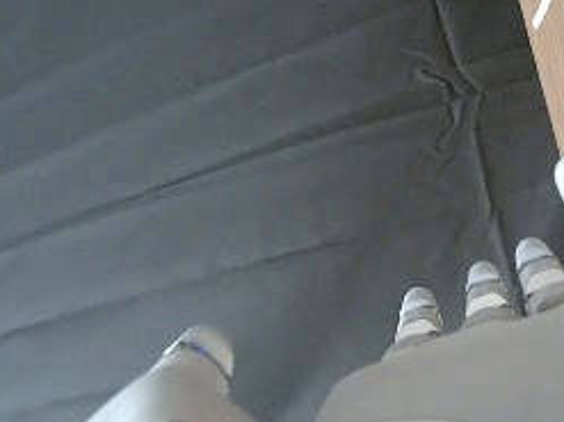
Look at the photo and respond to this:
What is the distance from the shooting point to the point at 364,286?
0.533 metres

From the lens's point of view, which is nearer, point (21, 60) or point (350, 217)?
point (350, 217)

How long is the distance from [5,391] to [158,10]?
42.4 cm

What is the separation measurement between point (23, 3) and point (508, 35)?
22.78 inches

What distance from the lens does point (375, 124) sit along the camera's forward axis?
539mm

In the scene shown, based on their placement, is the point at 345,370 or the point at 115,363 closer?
the point at 345,370

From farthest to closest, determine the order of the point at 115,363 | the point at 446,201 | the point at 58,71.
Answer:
the point at 58,71 > the point at 115,363 > the point at 446,201

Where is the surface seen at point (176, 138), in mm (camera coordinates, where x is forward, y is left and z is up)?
(609, 107, 75)

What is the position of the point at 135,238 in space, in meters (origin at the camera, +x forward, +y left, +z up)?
(0.615, 0.150, -0.027)

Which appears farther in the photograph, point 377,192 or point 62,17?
point 62,17

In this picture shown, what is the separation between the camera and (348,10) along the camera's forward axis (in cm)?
55.3

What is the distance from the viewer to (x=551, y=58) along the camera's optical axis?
401mm

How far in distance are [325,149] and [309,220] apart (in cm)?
7.2

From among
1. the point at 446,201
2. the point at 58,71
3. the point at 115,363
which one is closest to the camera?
the point at 446,201

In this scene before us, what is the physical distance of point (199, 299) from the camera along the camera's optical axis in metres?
0.583

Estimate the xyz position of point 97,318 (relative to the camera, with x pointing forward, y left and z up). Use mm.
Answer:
(622, 190, -107)

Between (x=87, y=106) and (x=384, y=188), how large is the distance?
355mm

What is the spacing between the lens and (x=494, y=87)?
1.669 ft

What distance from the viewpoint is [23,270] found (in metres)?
0.662

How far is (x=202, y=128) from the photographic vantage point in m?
0.599

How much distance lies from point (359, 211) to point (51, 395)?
1.255 feet

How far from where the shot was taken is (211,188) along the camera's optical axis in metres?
0.590

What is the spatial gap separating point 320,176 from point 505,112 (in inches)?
8.25
